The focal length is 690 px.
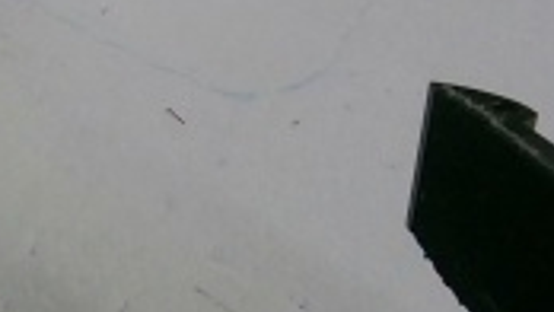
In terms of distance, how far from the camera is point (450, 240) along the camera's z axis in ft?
0.35

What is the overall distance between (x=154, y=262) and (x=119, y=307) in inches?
0.61

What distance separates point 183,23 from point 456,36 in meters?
0.10

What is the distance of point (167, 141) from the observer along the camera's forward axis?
19.9cm

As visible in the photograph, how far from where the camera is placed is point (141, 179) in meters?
0.19

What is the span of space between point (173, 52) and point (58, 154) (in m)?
0.06

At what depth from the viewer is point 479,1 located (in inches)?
10.80

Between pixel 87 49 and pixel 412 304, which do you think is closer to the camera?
pixel 412 304

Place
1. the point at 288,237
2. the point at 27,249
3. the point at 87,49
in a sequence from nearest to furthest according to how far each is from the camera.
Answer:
the point at 27,249 → the point at 288,237 → the point at 87,49

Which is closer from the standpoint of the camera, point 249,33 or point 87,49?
point 87,49

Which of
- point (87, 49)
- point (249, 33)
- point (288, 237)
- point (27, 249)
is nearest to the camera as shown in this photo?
point (27, 249)

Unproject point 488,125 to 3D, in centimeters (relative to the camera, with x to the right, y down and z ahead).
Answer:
(2.7, -0.4, 10.0)

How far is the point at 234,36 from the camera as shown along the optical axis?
0.24m

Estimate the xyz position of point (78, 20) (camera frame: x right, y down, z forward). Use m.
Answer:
(-0.067, -0.046, 0.227)

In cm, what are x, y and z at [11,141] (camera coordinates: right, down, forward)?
(-7.5, -0.4, 18.7)

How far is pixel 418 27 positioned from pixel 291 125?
7.2cm

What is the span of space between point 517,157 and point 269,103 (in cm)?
13.0

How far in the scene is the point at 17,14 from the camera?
0.22m

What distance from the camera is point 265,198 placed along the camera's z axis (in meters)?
0.19

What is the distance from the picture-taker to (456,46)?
25.5cm

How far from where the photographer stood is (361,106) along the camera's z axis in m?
0.23

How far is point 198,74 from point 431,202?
0.397 ft

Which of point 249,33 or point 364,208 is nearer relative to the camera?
point 364,208
